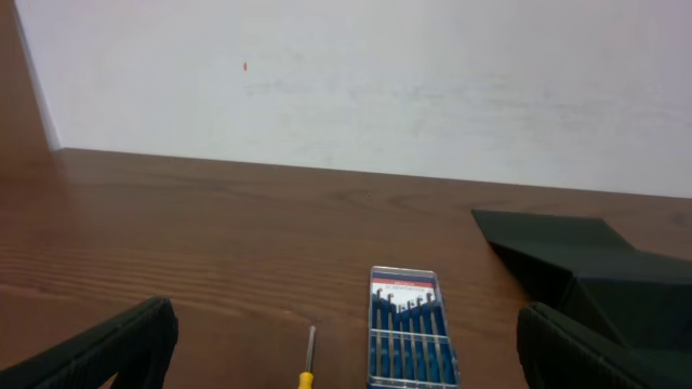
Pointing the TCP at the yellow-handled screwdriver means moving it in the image down.
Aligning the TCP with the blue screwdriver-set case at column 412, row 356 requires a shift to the right.
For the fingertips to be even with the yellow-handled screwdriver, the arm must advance 0.12 m.
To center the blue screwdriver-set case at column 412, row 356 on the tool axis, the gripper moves 0.05 m right and 0.17 m down.
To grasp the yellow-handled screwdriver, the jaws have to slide left.
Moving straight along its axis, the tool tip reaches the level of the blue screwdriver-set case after 0.12 m.
